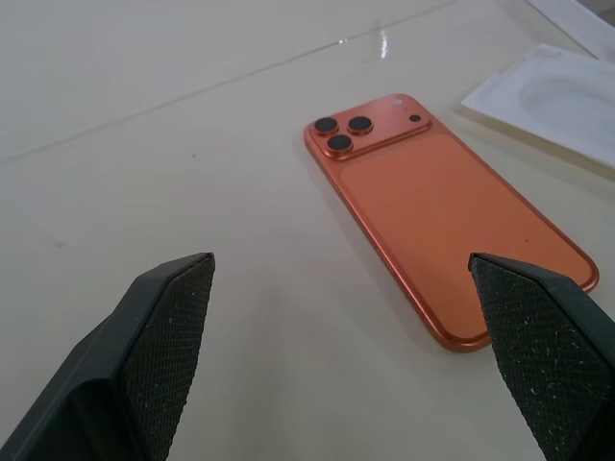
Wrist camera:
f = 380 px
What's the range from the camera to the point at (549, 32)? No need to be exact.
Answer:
11 in
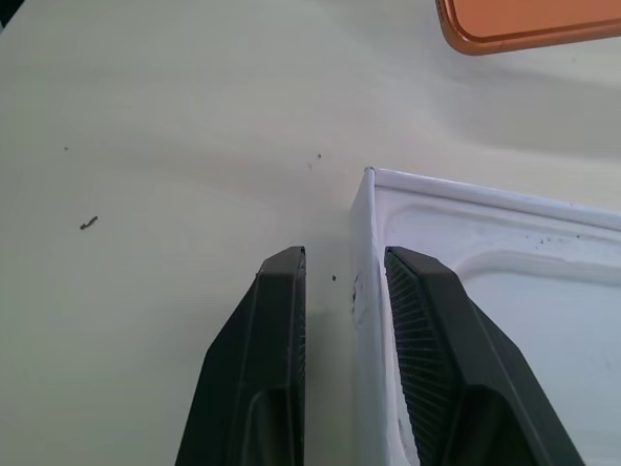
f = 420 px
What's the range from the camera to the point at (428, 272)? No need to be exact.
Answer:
3 in
